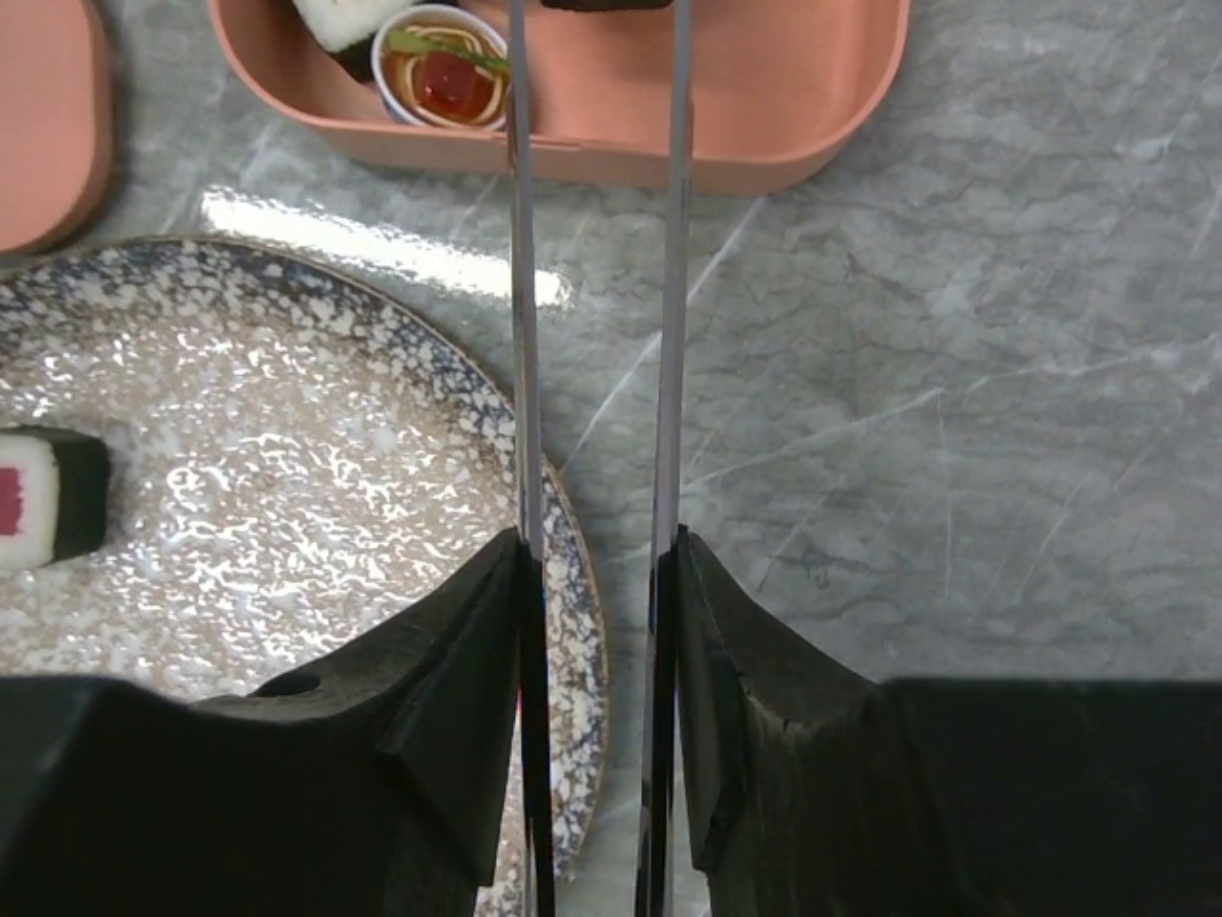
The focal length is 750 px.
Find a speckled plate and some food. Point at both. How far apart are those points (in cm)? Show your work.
Speckled plate: at (312, 449), depth ≈ 24.5 cm
Food: at (52, 469), depth ≈ 22.5 cm
Difference in the image plane ≈ 7.1 cm
Depth difference = 24.5 - 22.5 = 2.0 cm
Distance = √(difference in the image plane² + depth difference²) = √(7.1² + 2.0²) = 7.4 cm
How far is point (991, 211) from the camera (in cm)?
23.9
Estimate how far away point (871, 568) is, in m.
0.248
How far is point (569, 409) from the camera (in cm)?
24.9
